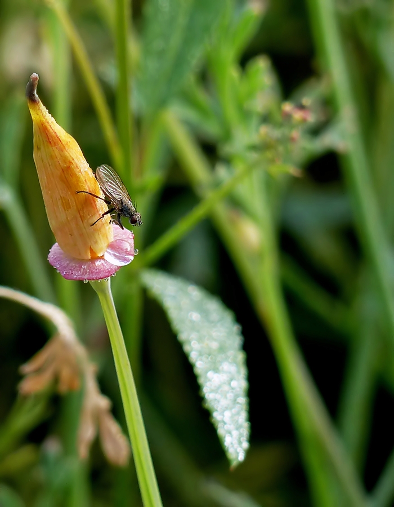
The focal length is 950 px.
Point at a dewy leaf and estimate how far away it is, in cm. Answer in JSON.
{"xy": [209, 354], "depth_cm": 12.2}
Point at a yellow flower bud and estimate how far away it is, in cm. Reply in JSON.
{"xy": [66, 183], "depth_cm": 9.3}
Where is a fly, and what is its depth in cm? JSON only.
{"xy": [115, 197], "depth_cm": 11.9}
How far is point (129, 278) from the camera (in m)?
0.15
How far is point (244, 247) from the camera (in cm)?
17.5
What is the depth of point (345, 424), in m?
0.18
